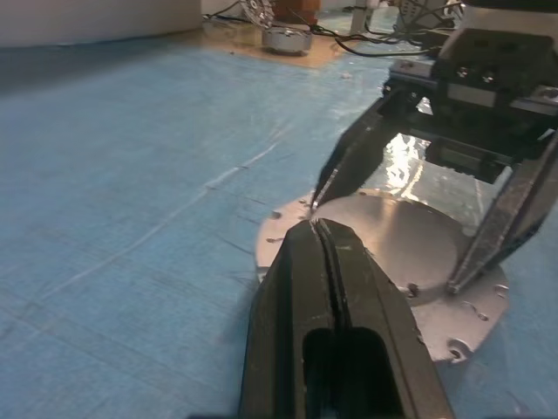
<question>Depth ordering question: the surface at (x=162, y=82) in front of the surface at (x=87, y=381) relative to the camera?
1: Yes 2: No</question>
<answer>2</answer>
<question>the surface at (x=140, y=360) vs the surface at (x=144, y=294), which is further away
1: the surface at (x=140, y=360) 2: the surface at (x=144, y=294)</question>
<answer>2</answer>
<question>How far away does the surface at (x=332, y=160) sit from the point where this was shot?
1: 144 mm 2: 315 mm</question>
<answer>1</answer>
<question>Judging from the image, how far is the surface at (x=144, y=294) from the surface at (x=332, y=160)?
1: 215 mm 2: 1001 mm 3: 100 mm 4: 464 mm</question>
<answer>3</answer>
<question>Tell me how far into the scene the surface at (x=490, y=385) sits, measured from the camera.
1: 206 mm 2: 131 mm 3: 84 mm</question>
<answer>2</answer>
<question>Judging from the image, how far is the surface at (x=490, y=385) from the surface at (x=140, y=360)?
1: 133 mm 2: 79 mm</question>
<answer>1</answer>
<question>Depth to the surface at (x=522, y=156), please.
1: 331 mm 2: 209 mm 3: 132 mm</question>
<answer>3</answer>
